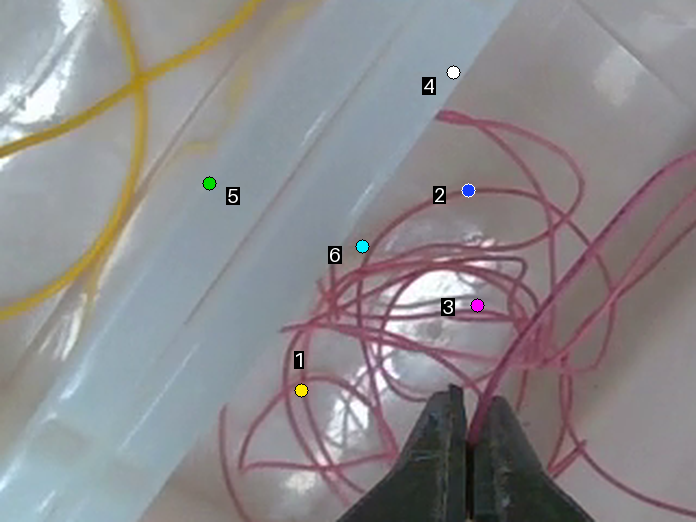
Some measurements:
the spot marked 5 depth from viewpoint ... 0.134 m.
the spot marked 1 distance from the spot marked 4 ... 0.110 m.
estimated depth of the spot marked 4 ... 0.133 m.
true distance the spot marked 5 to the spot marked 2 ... 0.095 m.
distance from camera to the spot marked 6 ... 0.217 m.
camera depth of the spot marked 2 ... 0.217 m.
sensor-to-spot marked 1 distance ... 0.224 m.
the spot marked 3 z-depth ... 0.224 m.
